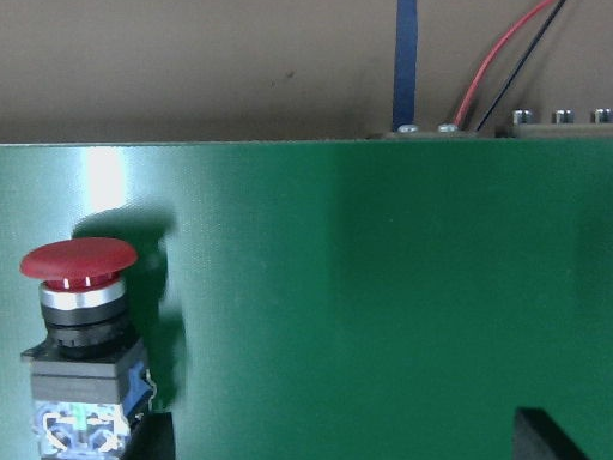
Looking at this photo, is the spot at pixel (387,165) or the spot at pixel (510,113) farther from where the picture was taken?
the spot at pixel (510,113)
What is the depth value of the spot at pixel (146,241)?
21.6cm
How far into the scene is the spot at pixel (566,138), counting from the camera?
19.8cm
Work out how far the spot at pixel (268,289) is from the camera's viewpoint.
21.6cm
